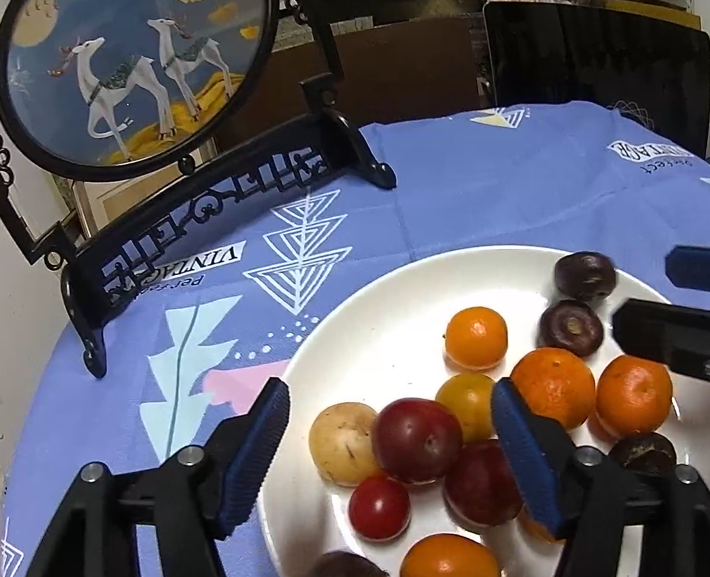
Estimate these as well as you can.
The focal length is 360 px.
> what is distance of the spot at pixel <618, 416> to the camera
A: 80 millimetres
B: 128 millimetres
B
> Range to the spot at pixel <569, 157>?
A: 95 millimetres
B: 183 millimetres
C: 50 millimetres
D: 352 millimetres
D
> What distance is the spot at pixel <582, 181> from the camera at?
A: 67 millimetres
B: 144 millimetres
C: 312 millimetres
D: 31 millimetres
C
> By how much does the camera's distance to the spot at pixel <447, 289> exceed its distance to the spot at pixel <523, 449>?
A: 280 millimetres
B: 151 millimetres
B
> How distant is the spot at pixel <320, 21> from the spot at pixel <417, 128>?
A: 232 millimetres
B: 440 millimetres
A
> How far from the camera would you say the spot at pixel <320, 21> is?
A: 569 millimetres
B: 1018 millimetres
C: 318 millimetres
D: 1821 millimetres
C
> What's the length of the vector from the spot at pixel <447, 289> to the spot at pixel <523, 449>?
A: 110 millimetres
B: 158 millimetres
B
